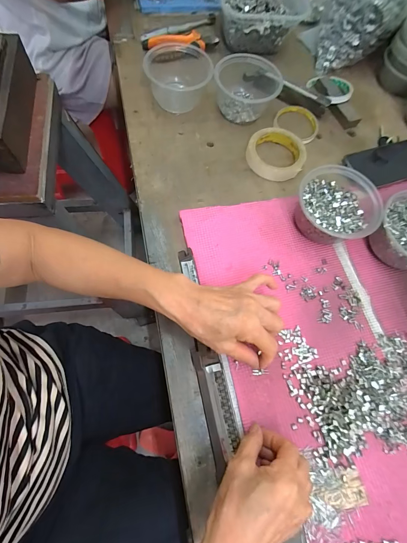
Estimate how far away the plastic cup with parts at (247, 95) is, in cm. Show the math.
Edge pixels: (245, 53), (245, 124)
Actual span ≈ 12.9 cm
Apparent span = 124 − 53 = 71 px
Focal length ≈ 270 px
Distance = focal length × actual span / apparent span = 270 × 12.9 / 71 = 49.1 cm
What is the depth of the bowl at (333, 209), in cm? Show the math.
Edge pixels: (295, 205), (383, 205)
Actual span ≈ 13.0 cm
Apparent span = 383 − 295 = 88 px
Distance = focal length × actual span / apparent span = 270 × 13.0 / 88 = 39.9 cm
